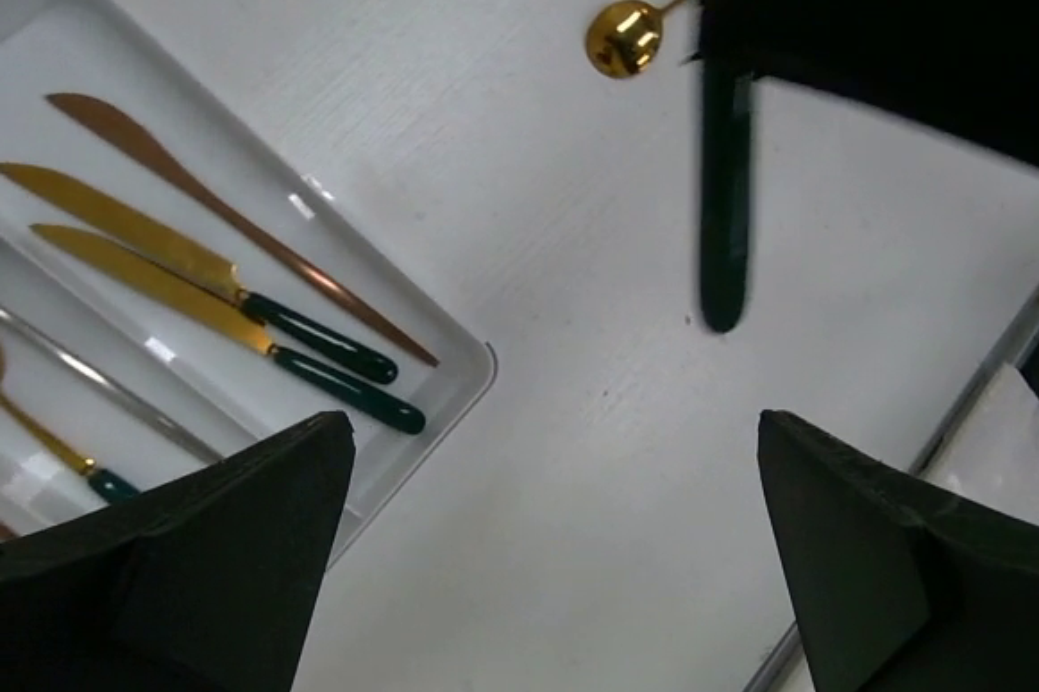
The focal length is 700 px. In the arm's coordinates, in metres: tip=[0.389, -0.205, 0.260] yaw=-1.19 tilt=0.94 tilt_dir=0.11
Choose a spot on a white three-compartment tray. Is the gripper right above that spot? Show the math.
White three-compartment tray: at (68, 40)
Going straight down, the gripper lands at: (414, 382)
Error right in the image ≈ -0.155 m
Error up in the image ≈ 0.158 m
Image right, in the arm's axes = (cos(yaw), sin(yaw)) = (cos(-1.19), sin(-1.19)) = (0.372, -0.928)
Image up, in the arm's axes = (-sin(yaw), cos(yaw)) = (0.928, 0.372)
Move = error right × image right + error up × image up = -0.155 × (0.372, -0.928) + 0.158 × (0.928, 0.372) = (0.089, 0.203) m
Target = tip + move = (0.389, -0.205) + (0.089, 0.203) = (0.478, -0.002) m
Distance to move = √(0.089² + 0.203²) = 0.222 m
Lined up (within 0.02 m)? 0.222 ≥ 0.02, so no
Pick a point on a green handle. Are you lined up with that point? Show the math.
Green handle: at (347, 388)
Going straight down, the gripper lands at: (414, 382)
Error right in the image ≈ -0.034 m
Error up in the image ≈ -0.002 m
Image right, in the arm's axes = (cos(yaw), sin(yaw)) = (cos(-1.19), sin(-1.19)) = (0.372, -0.928)
Image up, in the arm's axes = (-sin(yaw), cos(yaw)) = (0.928, 0.372)
Move = error right × image right + error up × image up = -0.034 × (0.372, -0.928) + (-0.002) × (0.928, 0.372) = (-0.015, 0.031) m
Target = tip + move = (0.389, -0.205) + (-0.015, 0.031) = (0.374, -0.174) m
Distance to move = √((-0.015)² + 0.031²) = 0.034 m
Lined up (within 0.02 m)? 0.034 ≥ 0.02, so no
